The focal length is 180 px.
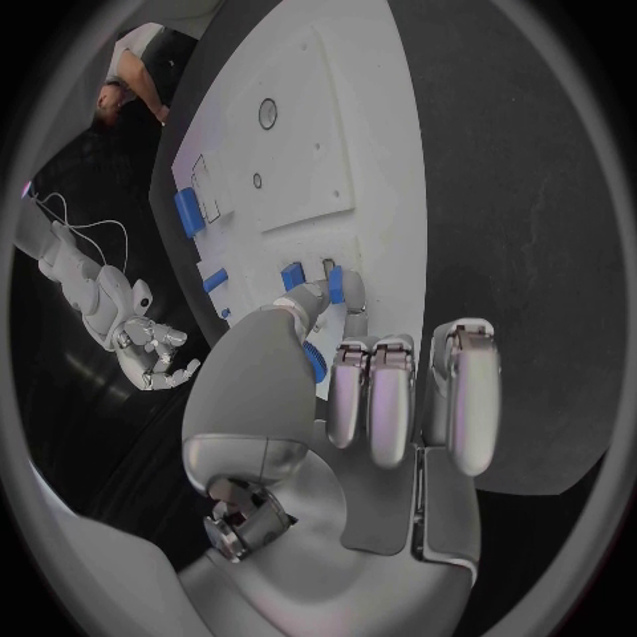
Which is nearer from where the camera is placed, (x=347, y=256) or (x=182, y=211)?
(x=347, y=256)

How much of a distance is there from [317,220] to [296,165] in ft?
0.130

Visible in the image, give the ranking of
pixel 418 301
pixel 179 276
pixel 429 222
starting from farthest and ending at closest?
pixel 179 276 > pixel 418 301 > pixel 429 222

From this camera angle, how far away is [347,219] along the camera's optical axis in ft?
0.410

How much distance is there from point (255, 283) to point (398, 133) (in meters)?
0.208

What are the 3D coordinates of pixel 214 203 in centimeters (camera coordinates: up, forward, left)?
(10.7, 16.8, 12.2)

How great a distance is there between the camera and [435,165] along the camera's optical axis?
0.261ft

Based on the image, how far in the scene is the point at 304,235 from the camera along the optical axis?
152mm

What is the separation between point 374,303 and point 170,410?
131.8 cm

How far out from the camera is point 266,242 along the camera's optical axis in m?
0.183

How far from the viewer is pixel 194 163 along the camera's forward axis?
0.184 meters

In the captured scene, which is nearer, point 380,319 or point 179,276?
point 380,319

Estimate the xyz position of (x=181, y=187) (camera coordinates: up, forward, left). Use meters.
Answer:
(0.189, 0.230, 0.250)

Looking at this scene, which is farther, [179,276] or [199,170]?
[179,276]

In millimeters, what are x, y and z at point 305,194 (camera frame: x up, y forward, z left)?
(76, 123, 12)

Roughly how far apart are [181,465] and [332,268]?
101.1 cm

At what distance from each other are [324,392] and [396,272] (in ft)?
0.609

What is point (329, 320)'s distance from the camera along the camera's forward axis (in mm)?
186

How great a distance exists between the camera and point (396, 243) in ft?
0.375

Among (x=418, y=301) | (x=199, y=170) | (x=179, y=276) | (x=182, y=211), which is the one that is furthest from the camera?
(x=179, y=276)

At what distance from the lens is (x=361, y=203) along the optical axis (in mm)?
113

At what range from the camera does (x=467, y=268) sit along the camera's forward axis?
0.097 meters

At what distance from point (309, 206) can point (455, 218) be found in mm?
103
